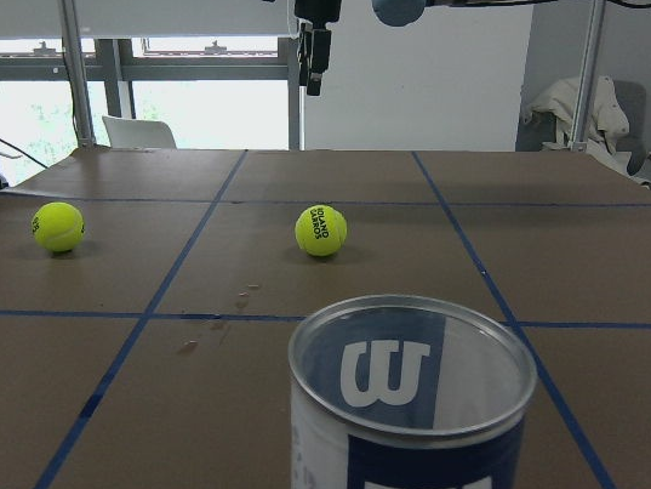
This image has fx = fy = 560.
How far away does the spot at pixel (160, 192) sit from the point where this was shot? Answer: Approx. 102.4 cm
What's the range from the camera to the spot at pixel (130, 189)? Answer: Approx. 102.9 cm
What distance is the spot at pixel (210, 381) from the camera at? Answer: Approx. 51.0 cm
